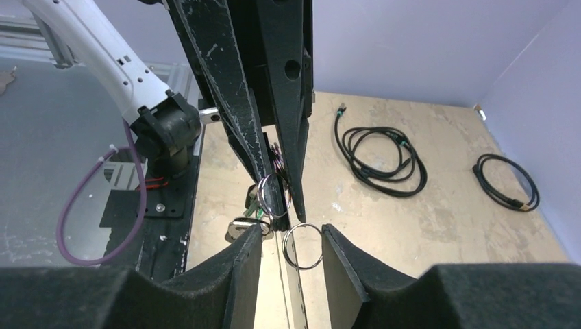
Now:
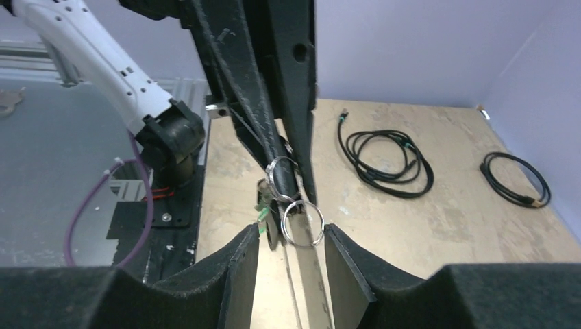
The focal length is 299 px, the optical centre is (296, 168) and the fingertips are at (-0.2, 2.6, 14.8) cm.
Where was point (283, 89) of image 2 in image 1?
[274, 107]
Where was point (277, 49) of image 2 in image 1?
[268, 65]
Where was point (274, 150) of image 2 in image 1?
[263, 170]
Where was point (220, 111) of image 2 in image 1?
[212, 116]
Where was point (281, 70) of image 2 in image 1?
[273, 89]
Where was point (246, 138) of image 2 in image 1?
[237, 147]
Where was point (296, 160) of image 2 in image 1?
[285, 178]
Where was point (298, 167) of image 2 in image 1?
[287, 186]
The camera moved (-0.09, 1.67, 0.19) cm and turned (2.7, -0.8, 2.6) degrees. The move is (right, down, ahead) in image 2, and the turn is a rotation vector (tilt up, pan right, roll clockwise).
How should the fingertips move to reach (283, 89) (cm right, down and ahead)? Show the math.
In image 1: (274, 107)
Lens distortion: small
Corrected for the turn = (274, 107) rotated by (-2.7, 0.8, -2.6) degrees = (276, 123)
Disparity in y = 123 - 89 = 34 px
Pixels from centre = 123 - 168 = -45 px
Depth = (focal length * move down - pixels from centre * move ahead) / disparity = (299 * 1.67 - (-45) * 0.19) / 34 = (499.33 - (-8.55)) / 34 = 507.88 / 34 = 14.9 cm
Right of the camera = (x - centre x) * depth / focal length = (283 - 296) * 14.9 / 299 = -0.6 cm
Down from the camera = (y - centre y) * depth / focal length = (89 - 168) * 14.9 / 299 = -3.9 cm
From the fingertips = (right, down, depth) - fingertips = (-0.6, -3.9, 14.9) - (-0.2, 2.6, 14.8) = (-0.4, -6.5, 0.1) cm
If I closed now, would that point be between the fingertips? no
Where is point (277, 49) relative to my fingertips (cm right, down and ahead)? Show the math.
In image 1: (268, 65)
Lens distortion: small
Corrected for the turn = (268, 65) rotated by (-2.7, 0.8, -2.6) degrees = (268, 82)
Disparity in y = 82 - 49 = 33 px
Pixels from centre = 82 - 168 = -86 px
Depth = (focal length * move down - pixels from centre * move ahead) / disparity = (299 * 1.67 - (-86) * 0.19) / 33 = (499.33 - (-16.34)) / 33 = 515.67 / 33 = 15.6 cm
Right of the camera = (x - centre x) * depth / focal length = (277 - 296) * 15.6 / 299 = -1.0 cm
Down from the camera = (y - centre y) * depth / focal length = (49 - 168) * 15.6 / 299 = -6.2 cm
From the fingertips = (right, down, depth) - fingertips = (-1.0, -6.2, 15.6) - (-0.2, 2.6, 14.8) = (-0.8, -8.8, 0.8) cm
If I closed now, would that point be between the fingertips? no
